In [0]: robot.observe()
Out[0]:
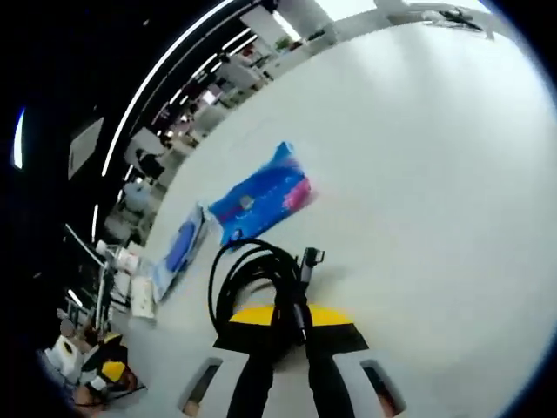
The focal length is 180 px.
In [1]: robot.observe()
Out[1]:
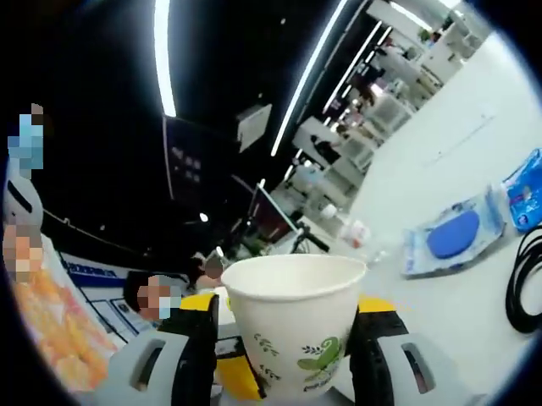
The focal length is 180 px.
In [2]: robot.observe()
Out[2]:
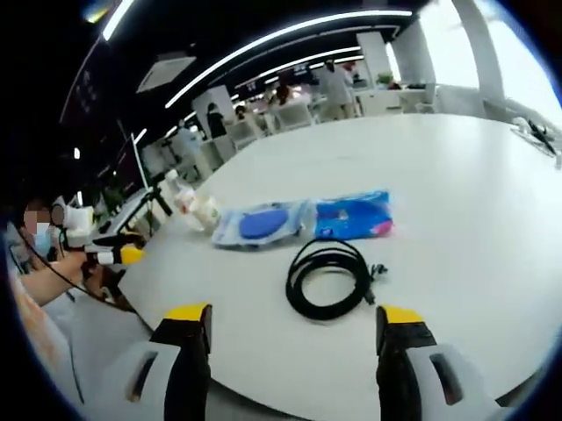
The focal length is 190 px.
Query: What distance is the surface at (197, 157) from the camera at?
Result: 330.2 cm
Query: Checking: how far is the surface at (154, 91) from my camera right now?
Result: 259.0 cm
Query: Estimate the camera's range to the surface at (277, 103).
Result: 233.3 cm
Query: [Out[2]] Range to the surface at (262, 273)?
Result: 28.0 cm
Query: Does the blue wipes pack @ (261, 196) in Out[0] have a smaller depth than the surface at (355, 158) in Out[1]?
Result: yep
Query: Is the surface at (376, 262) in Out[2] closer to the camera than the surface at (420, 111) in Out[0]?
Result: nope
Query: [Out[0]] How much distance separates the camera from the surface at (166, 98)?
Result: 311.0 cm
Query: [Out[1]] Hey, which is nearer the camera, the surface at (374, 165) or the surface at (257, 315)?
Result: the surface at (257, 315)
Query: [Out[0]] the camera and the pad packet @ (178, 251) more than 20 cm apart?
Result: yep
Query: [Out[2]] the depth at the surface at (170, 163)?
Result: 404.8 cm
